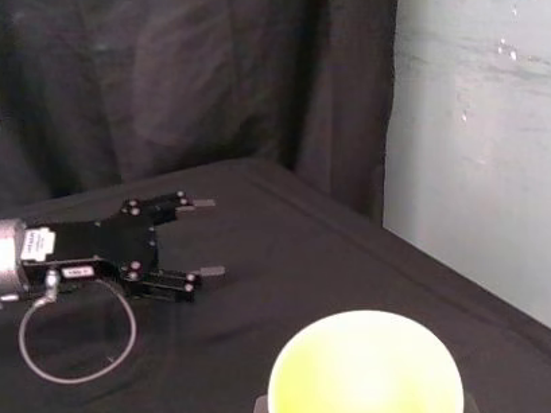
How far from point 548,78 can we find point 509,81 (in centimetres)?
6.8

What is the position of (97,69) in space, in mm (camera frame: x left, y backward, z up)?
(254, -810, 196)

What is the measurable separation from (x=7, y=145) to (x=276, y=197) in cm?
38.9

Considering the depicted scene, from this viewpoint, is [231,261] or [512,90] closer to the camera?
[231,261]

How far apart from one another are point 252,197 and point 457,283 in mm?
345

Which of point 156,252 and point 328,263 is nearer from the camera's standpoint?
point 156,252

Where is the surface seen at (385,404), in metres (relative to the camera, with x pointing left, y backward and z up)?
(-0.038, -0.175, -0.068)

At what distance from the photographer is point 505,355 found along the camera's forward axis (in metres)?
0.443

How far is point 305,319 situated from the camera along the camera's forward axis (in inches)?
20.36

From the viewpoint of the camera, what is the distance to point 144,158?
0.885 meters

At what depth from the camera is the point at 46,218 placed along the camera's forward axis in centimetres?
77.5

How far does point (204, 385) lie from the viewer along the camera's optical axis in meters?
0.447

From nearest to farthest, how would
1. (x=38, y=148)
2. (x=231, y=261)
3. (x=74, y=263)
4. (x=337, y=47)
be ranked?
(x=74, y=263) < (x=231, y=261) < (x=38, y=148) < (x=337, y=47)

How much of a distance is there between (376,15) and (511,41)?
0.207 meters

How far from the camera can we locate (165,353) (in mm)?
489

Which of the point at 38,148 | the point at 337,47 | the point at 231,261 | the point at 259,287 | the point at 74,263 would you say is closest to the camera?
the point at 74,263

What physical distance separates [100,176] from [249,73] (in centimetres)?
28.8

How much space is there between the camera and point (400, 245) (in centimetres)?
63.1

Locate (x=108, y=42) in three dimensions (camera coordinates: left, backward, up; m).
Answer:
(0.234, -0.797, 0.231)

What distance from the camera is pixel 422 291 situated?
542 millimetres

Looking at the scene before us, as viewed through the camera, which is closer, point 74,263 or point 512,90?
point 74,263

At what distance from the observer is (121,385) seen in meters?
0.456

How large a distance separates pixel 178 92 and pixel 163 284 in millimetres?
500
